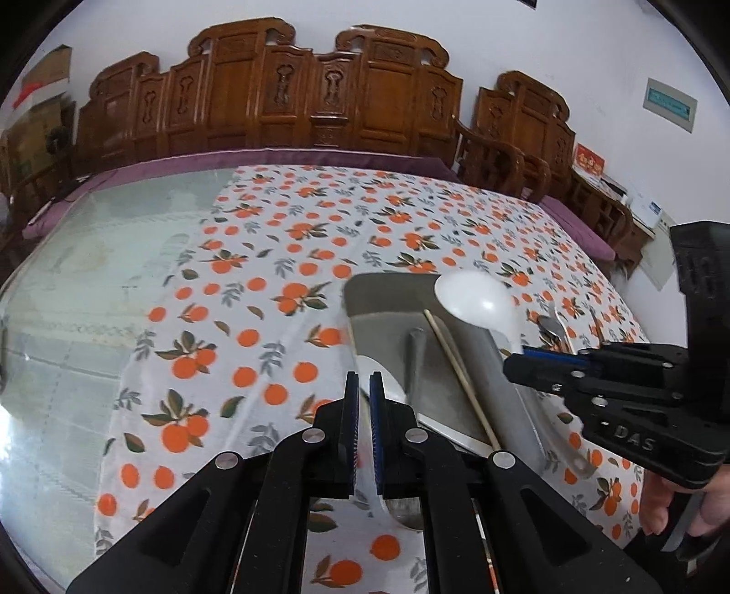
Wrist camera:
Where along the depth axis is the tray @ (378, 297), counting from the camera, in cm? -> Estimated at 27.7cm.
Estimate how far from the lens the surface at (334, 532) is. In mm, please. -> Maybe 149mm.
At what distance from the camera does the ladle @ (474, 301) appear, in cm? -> Approximately 16.9cm.
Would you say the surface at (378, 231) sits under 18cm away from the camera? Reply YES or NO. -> NO.
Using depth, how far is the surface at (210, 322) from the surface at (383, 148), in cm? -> 116.5cm
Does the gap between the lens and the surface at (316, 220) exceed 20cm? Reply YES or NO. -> YES.
